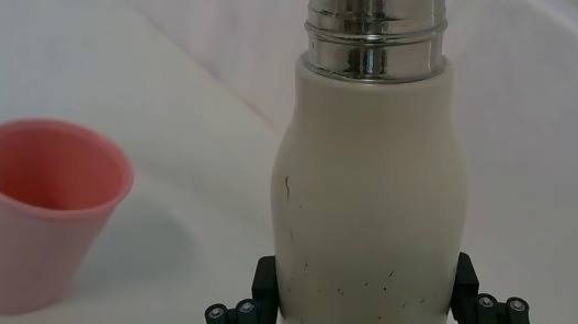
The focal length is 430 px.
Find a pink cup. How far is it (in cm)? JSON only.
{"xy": [61, 177], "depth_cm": 23.8}
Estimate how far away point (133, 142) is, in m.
0.378
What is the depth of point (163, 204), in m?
0.339
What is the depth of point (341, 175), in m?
0.120
